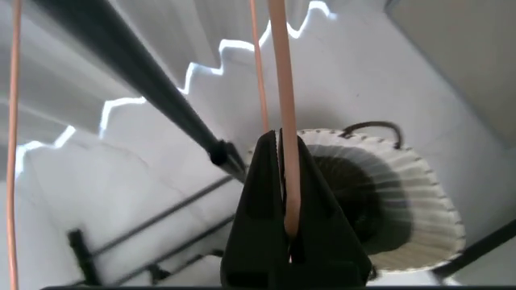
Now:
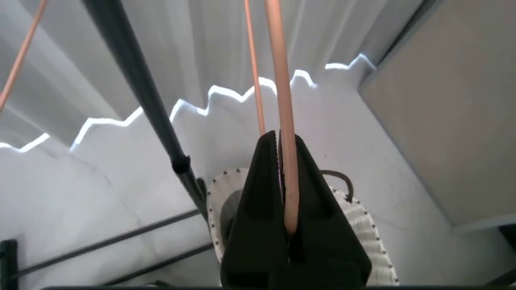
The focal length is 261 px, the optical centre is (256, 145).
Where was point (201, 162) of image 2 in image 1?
[227, 125]
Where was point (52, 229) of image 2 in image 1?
[105, 214]
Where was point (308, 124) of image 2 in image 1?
[333, 63]
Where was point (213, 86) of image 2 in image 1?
[222, 41]
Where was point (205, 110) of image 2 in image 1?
[220, 69]
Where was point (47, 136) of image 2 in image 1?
[73, 128]
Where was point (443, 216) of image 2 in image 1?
[494, 137]
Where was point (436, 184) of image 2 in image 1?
[486, 105]
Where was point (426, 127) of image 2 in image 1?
[473, 41]
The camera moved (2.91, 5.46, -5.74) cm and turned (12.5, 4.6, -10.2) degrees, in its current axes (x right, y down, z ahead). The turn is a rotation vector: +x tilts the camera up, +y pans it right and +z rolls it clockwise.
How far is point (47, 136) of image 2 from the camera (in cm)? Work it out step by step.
In image 1: (73, 128)
Lens distortion: small
With the camera's turn undone = (73, 128) rotated by (-12.5, -4.6, 10.2) degrees = (42, 149)
Parallax in y = 149 - 136 = 13 px
Pixels from centre = 149 - 145 = 4 px
Depth = (focal length × move down - pixels from centre × move ahead) / parallax = (261 × 5.46 - 4 × (-5.74)) / 13 = (1425.06 - (-22.96)) / 13 = 1448.02 / 13 = 111.4 cm
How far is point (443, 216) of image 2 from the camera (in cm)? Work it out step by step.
In image 1: (494, 137)
Lens distortion: too large to triangulate
Depth by eye ≈ 119.3 cm
